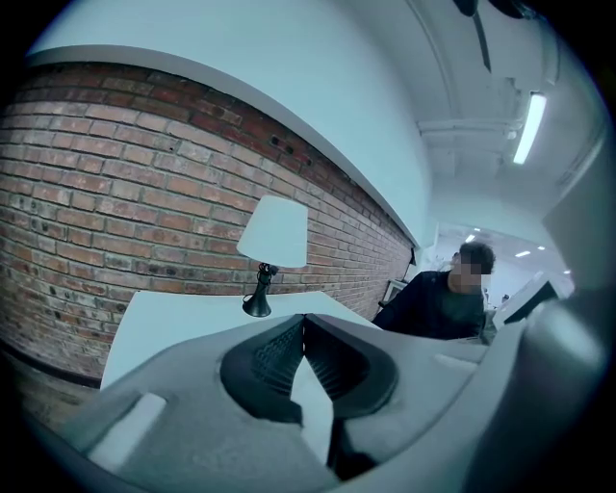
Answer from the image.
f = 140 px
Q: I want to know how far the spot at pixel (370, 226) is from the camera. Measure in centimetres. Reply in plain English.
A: From the lens, the spot at pixel (370, 226) is about 113.2 centimetres away.
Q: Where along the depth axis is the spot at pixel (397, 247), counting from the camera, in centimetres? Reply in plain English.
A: The spot at pixel (397, 247) is at a depth of 177.1 centimetres.
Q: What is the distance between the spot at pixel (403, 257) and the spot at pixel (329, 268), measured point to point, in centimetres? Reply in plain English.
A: Measured point to point, the spot at pixel (403, 257) and the spot at pixel (329, 268) are 191.4 centimetres apart.
